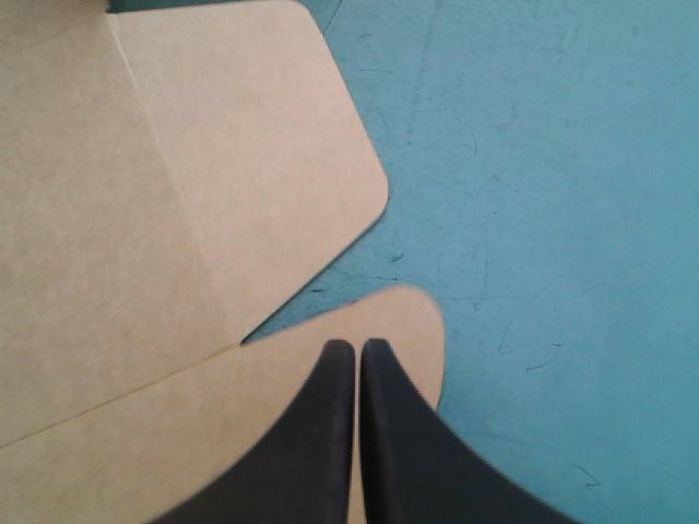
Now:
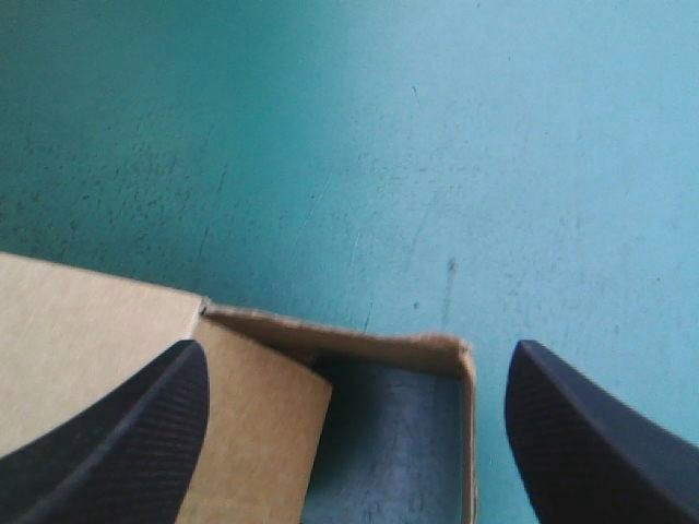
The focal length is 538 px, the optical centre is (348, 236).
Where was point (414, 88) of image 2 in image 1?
out of view
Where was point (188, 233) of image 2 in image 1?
out of view
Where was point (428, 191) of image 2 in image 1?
out of view
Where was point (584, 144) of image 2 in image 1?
out of view
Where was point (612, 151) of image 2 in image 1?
out of view
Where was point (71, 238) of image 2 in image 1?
out of view
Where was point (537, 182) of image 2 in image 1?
out of view
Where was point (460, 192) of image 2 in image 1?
out of view
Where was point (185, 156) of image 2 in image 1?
out of view
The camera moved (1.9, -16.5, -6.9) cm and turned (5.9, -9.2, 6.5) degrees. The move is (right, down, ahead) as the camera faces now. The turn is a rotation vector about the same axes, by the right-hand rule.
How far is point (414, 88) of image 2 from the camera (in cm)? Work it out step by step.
In image 1: out of view, so can't triangulate
Depth by eye ≈ 43.1 cm
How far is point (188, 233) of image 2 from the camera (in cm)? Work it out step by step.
In image 1: out of view, so can't triangulate
Depth by eye ≈ 43.0 cm
